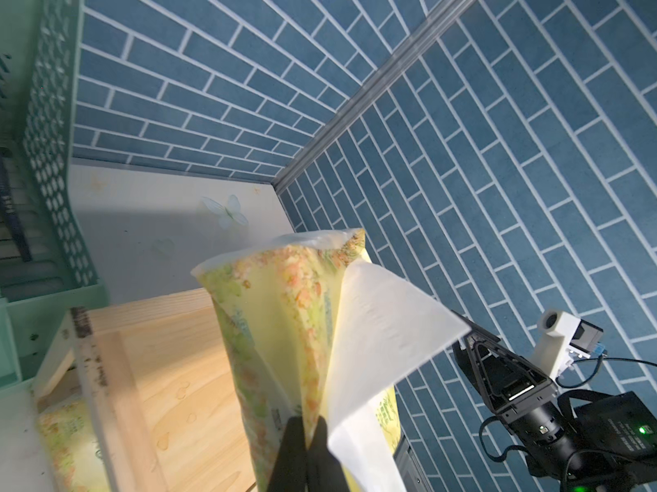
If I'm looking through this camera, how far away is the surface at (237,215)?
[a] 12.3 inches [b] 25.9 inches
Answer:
b
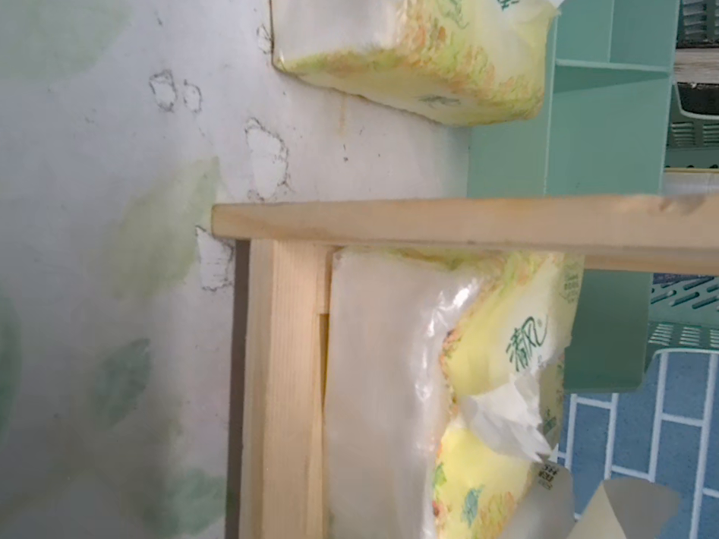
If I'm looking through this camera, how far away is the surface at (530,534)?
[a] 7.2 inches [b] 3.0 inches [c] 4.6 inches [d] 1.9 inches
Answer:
a
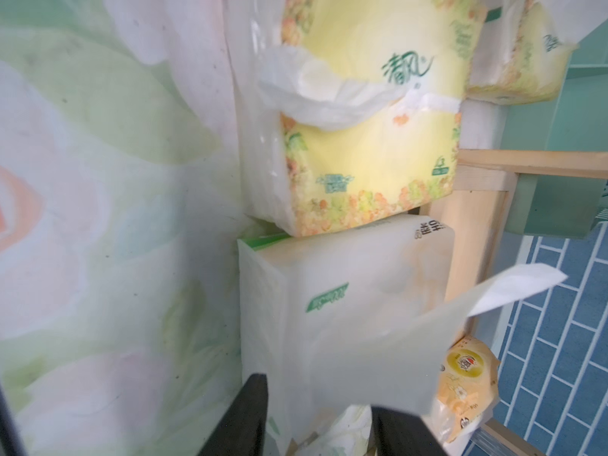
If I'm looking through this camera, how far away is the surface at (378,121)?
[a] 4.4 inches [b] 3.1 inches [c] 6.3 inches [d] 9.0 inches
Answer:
a
